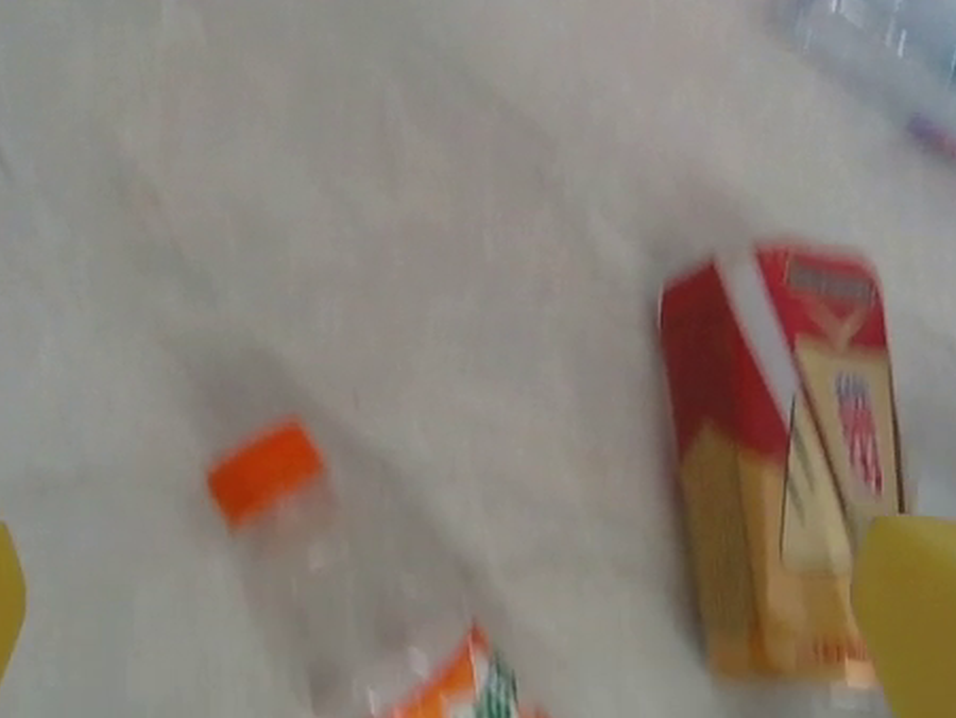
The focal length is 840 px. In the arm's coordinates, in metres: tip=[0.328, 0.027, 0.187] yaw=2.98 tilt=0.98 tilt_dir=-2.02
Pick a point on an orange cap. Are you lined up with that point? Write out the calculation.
Orange cap: pixel (279, 462)
Where the gripper would land if lowered straight down: (199, 627)
Offset right in the image ≈ 0.013 m
Offset up in the image ≈ 0.041 m
Image right, in the arm's axes = (cos(yaw), sin(yaw)) = (cos(2.98), sin(2.98)) = (-0.987, 0.161)
Image up, in the arm's axes = (-sin(yaw), cos(yaw)) = (-0.161, -0.987)
Move = offset right × image right + offset up × image up = 0.013 × (-0.987, 0.161) + 0.041 × (-0.161, -0.987) = (-0.019, -0.038) m
New position = tip + move = (0.328, 0.027) + (-0.019, -0.038) = (0.309, -0.011) m
Distance to move = √((-0.019)² + (-0.038)²) = 0.042 m
Lined up (within 0.02 m)? 0.042 ≥ 0.02, so no
